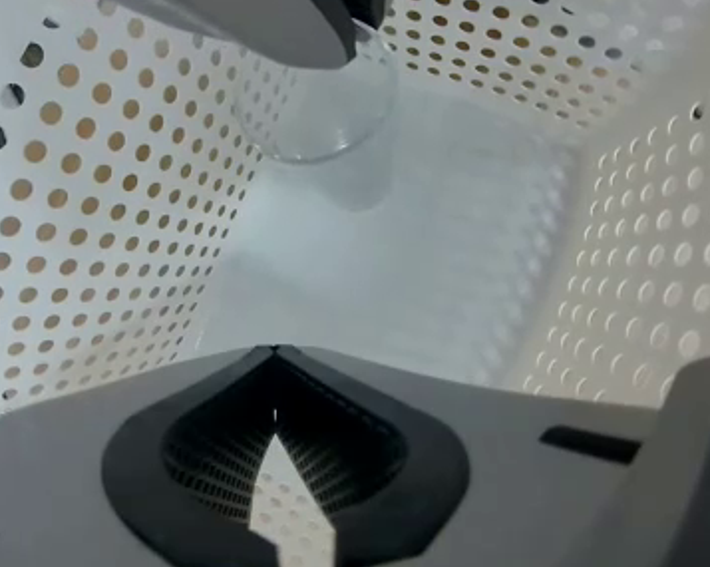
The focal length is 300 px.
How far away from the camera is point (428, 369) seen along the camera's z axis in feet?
0.731

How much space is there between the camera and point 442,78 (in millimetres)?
187

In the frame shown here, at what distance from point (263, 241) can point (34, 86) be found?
0.183 metres

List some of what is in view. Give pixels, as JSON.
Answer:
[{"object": "clear cup", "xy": [325, 116]}]

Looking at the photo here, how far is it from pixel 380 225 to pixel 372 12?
14.9 centimetres

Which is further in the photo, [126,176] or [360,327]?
[360,327]

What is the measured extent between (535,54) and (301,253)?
7.92 inches

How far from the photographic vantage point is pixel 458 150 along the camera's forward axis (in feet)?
0.676

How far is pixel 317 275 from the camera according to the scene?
225mm

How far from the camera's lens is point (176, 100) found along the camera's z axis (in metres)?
0.112

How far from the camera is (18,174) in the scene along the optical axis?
0.061m

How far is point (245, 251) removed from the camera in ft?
0.751

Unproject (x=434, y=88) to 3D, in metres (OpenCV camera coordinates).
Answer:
(0.067, -0.140, 0.199)

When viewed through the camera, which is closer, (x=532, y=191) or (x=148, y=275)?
(x=148, y=275)

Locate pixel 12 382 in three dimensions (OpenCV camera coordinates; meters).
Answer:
(-0.161, 0.065, 0.092)

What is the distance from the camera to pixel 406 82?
20.1cm

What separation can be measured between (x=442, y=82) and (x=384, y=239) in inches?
4.86

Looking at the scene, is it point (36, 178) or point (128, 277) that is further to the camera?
point (128, 277)
